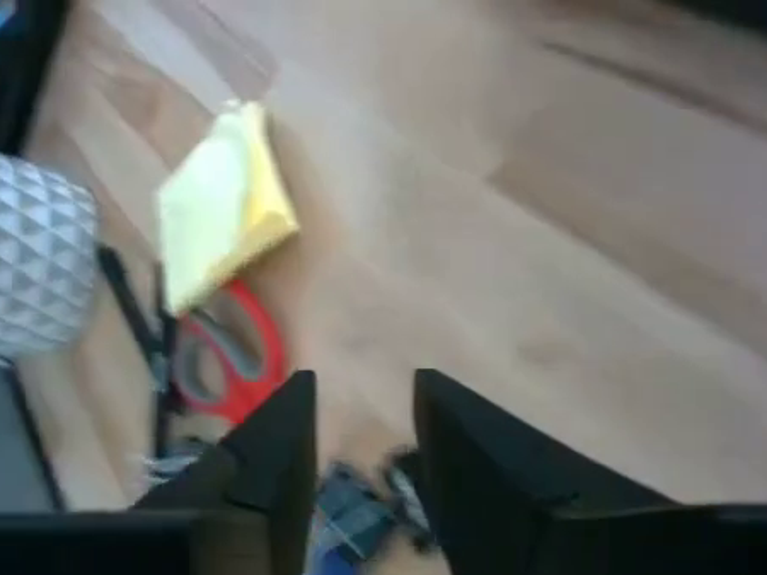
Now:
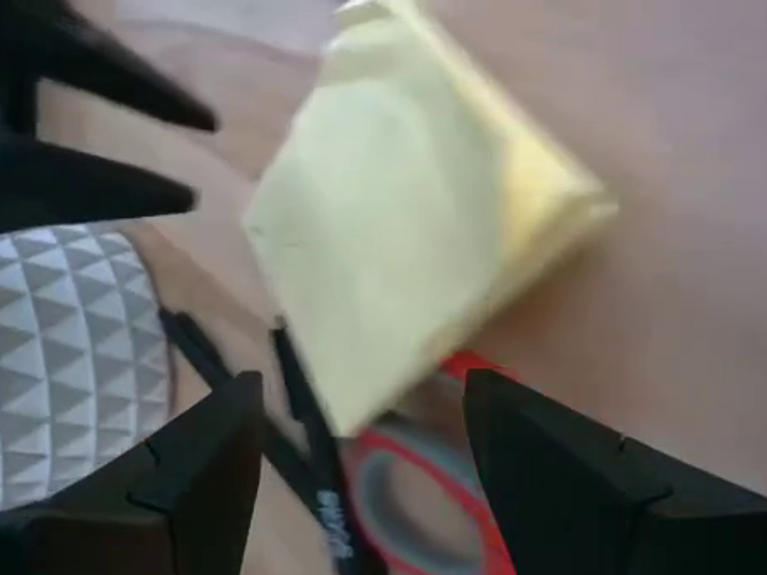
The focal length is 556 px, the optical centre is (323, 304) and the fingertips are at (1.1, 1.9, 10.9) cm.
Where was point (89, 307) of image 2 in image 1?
[55, 231]
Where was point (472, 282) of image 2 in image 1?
[234, 242]
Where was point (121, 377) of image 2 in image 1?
[61, 280]
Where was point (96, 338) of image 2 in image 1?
[53, 251]
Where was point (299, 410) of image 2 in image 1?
[159, 312]
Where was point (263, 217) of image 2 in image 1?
[167, 198]
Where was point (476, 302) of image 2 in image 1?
[234, 251]
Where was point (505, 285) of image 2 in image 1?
[247, 246]
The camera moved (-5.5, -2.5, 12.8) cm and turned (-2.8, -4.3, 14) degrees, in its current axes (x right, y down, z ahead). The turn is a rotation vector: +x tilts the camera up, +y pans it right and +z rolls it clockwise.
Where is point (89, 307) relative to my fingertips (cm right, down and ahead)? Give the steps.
Match in image 1: (55, 231)
Lens distortion: small
Corrected for the turn = (55, 231) rotated by (2.8, 4.3, -14) degrees = (91, 267)
Disparity in y = 267 - 307 = -40 px
Pixels from centre = 267 - 304 = -37 px
Depth = (focal length × move down - pixels from centre × move ahead) / disparity = (556 × (-2.5) - (-37) × 12.8) / (-40) = (-1390 - (-473.6)) / (-40) = -916.4 / (-40) = 22.9 cm
Right of the camera = (x - centre x) × depth / focal length = (89 - 323) × 22.9 / 556 = -9.6 cm
Down from the camera = (y - centre y) × depth / focal length = (307 - 304) × 22.9 / 556 = 0.1 cm
Offset = (right, down, depth) - fingertips = (-9.6, 0.1, 22.9) - (1.1, 1.9, 10.9) = (-10.7, -1.8, 12.0) cm
Is that point where the fingertips would close? no
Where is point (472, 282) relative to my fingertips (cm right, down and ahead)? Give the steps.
Match in image 1: (234, 242)
Lens distortion: small
Corrected for the turn = (234, 242) rotated by (2.8, 4.3, -14) degrees = (260, 234)
Disparity in x = 260 - 472 = -212 px
Pixels from centre = 260 - 323 = -63 px
Depth = (focal length × move right - pixels from centre × move ahead) / disparity = (556 × (-5.5) - (-63) × 12.8) / (-212) = (-3058 - (-806.4)) / (-212) = -2251.6 / (-212) = 10.6 cm
Right of the camera = (x - centre x) × depth / focal length = (472 - 323) × 10.6 / 556 = 2.8 cm
Down from the camera = (y - centre y) × depth / focal length = (282 - 304) × 10.6 / 556 = -0.4 cm
Offset = (right, down, depth) - fingertips = (2.8, -0.4, 10.6) - (1.1, 1.9, 10.9) = (1.7, -2.3, -0.3) cm
Is that point where the fingertips would close? no
